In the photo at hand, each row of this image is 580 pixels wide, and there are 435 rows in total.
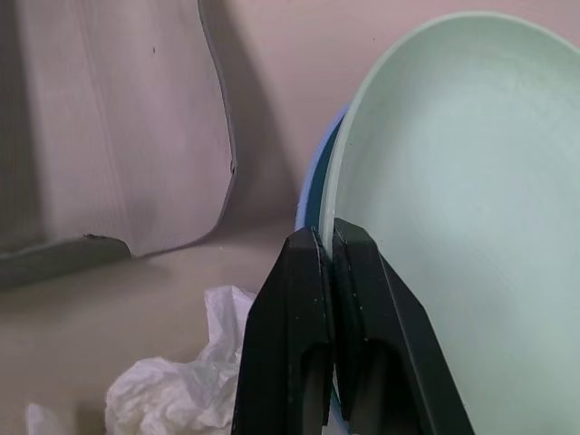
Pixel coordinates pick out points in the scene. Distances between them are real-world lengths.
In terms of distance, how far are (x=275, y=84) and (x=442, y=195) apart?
94mm

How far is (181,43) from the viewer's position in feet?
0.56

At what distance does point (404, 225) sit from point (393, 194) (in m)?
0.01

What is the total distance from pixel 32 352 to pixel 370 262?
4.42 inches

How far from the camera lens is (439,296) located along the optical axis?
125mm

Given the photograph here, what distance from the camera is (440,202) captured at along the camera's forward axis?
0.14 meters

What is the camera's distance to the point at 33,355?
113mm

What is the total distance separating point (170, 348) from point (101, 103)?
10.6 centimetres

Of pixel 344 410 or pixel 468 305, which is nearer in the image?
pixel 344 410

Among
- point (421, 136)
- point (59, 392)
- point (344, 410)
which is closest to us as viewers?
point (344, 410)

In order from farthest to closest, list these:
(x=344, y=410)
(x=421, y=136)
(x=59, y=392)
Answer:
(x=421, y=136) → (x=59, y=392) → (x=344, y=410)

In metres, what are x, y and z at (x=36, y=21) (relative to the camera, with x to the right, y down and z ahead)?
(-0.110, -0.087, 0.156)

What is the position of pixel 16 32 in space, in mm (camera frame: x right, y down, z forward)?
(-116, -79, 151)

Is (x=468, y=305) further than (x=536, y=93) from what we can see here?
No

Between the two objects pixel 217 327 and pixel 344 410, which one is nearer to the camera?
pixel 344 410

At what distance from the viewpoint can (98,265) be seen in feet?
0.41

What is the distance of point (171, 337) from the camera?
123mm

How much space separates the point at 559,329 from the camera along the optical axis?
140mm

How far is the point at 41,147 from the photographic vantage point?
13.7 centimetres

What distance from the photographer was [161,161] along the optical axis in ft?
0.48

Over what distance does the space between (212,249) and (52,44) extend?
11.6 cm

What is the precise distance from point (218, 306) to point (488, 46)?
0.15 meters

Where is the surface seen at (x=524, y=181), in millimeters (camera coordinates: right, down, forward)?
(104, -16, 155)
